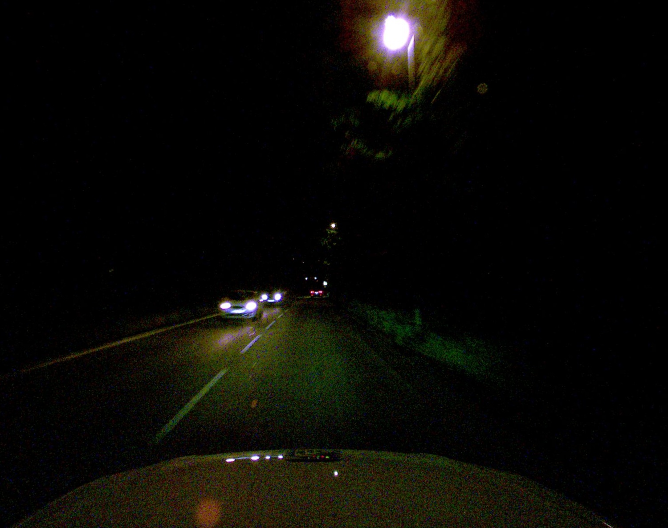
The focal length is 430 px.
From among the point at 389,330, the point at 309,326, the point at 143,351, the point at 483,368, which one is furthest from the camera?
the point at 309,326

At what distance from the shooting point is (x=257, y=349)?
415 inches

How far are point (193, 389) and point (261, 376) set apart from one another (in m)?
1.33

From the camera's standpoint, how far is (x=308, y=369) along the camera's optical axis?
7982 mm

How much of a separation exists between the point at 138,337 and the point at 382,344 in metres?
7.54

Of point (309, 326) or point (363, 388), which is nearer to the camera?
point (363, 388)

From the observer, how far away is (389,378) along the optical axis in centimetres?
721

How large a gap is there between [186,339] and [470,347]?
347 inches

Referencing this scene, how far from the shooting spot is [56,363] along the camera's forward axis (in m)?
8.61

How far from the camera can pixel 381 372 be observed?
7.70 meters

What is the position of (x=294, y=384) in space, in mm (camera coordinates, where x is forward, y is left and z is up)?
(6842, 631, -1905)

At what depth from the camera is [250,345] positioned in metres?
11.4

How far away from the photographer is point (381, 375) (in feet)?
24.6

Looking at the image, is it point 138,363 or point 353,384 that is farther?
point 138,363

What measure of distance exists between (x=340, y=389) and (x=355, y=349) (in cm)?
431

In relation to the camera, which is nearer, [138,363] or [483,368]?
[483,368]

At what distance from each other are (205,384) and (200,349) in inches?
159

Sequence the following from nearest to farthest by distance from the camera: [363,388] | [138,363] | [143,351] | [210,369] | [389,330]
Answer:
[363,388] → [210,369] → [138,363] → [143,351] → [389,330]

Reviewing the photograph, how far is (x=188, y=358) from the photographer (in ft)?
30.8

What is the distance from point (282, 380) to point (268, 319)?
14467 mm

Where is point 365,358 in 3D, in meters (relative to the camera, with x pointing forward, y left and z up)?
(9.26, -0.68, -2.00)

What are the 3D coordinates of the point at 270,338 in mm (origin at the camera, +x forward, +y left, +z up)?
(12886, 1899, -2233)

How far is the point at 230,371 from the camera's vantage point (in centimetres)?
782
